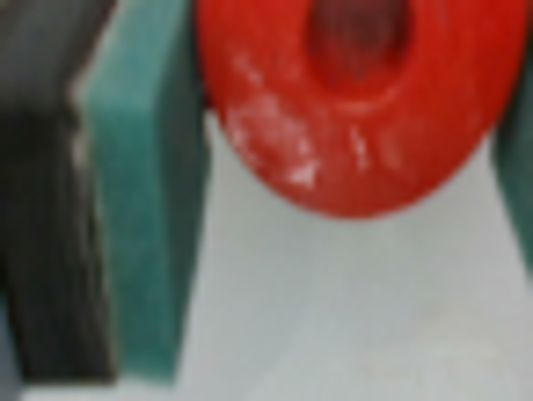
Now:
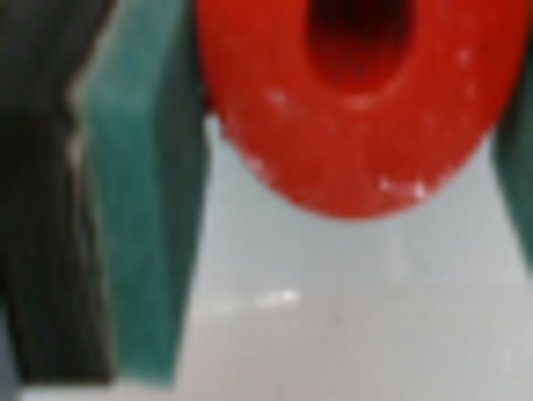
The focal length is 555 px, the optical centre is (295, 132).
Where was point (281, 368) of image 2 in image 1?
out of view
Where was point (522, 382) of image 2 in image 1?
out of view
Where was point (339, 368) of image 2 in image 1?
out of view
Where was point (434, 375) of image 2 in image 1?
out of view
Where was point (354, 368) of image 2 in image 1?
out of view
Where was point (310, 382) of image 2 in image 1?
out of view
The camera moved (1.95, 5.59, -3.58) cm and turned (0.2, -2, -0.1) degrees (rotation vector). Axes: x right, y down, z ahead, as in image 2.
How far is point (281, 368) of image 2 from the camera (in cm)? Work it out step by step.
Match in image 1: out of view, so can't triangulate
Depth ~ 39.2 cm
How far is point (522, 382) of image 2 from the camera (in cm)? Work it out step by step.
Match in image 1: out of view, so can't triangulate
Depth ~ 40.8 cm
